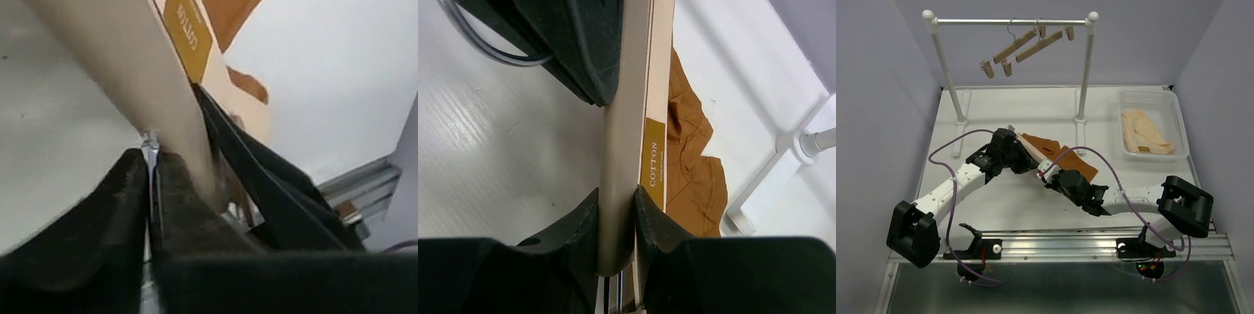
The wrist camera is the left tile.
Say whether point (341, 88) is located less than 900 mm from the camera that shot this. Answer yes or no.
Yes.
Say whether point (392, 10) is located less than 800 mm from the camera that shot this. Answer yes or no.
Yes.
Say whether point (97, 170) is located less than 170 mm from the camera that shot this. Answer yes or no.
No.
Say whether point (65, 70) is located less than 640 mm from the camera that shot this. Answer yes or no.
Yes.
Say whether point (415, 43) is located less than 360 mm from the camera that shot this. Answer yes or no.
No.
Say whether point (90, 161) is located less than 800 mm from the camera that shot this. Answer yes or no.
Yes.
